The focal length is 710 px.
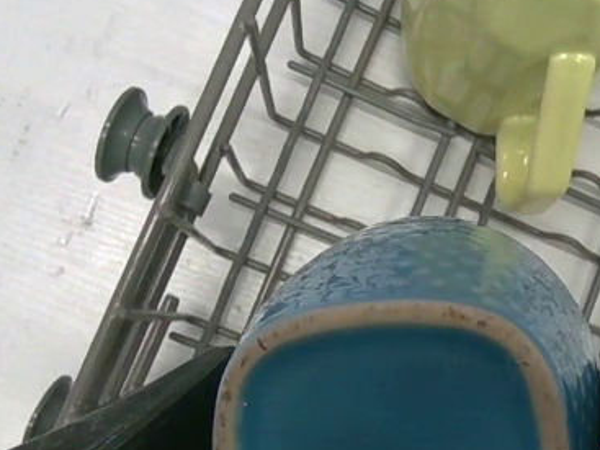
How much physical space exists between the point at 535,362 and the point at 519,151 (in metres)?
0.183

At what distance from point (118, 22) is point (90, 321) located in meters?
0.120

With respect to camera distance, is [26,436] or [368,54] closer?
[26,436]

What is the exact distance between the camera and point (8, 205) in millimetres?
303

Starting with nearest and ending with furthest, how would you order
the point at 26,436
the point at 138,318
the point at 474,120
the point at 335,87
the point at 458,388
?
1. the point at 458,388
2. the point at 138,318
3. the point at 26,436
4. the point at 474,120
5. the point at 335,87

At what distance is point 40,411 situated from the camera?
0.249 meters

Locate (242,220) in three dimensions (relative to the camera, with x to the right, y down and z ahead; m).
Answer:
(-0.021, -0.001, 0.295)

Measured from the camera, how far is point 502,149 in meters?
0.268

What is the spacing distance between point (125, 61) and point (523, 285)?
9.32 inches

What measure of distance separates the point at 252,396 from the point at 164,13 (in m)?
0.243

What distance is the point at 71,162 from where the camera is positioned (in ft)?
0.998

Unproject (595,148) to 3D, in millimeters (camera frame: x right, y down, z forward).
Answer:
(129, -34, 296)

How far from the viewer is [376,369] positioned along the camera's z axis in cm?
9.6

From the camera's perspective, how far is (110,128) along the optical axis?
0.214 meters

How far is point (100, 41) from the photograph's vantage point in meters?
0.311

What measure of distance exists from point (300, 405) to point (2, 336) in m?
0.227

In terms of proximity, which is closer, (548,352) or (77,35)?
(548,352)

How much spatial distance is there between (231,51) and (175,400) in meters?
0.122

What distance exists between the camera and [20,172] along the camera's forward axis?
0.304 m

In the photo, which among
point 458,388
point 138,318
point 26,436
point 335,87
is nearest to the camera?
point 458,388

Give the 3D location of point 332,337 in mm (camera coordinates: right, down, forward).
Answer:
(5, 15, 97)

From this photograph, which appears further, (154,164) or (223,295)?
(223,295)

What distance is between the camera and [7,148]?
306 mm
